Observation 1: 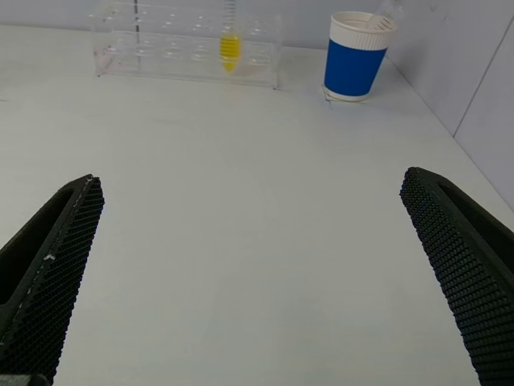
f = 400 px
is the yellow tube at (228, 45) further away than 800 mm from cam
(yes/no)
No
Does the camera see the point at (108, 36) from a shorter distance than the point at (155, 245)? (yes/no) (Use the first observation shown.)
No
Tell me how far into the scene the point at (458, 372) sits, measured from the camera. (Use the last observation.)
About 235 mm
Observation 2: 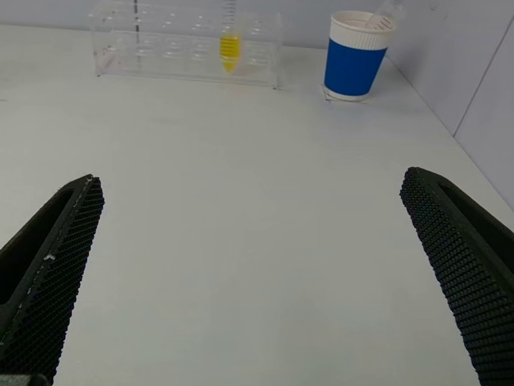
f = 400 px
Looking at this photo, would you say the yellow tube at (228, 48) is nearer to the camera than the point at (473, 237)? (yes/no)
No
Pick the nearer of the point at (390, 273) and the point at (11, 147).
The point at (390, 273)
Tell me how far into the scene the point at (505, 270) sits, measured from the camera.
About 84 mm
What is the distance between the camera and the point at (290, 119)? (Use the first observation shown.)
About 460 mm
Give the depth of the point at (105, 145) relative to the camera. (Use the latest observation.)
About 375 mm
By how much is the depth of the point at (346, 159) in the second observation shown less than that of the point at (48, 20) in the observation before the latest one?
219 mm
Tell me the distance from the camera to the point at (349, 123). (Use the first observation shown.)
About 467 mm
